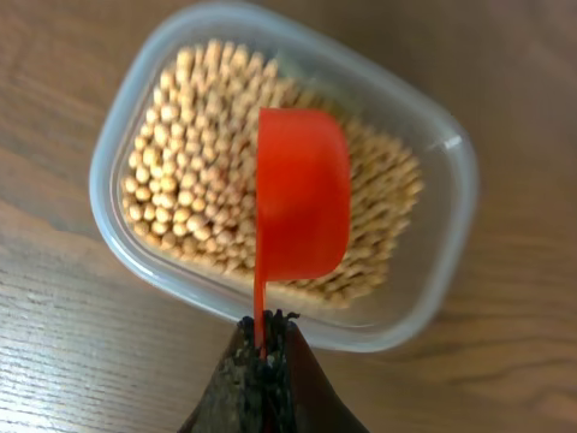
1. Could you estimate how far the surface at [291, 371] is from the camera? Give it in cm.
~7.0 cm.
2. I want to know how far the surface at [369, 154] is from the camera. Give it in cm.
~20.3 cm.
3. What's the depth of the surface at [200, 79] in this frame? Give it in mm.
~162 mm.
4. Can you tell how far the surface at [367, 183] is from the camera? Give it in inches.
~8.1 in.
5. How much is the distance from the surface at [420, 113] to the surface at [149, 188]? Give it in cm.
~13.0 cm.
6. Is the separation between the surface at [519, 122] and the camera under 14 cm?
Nope.
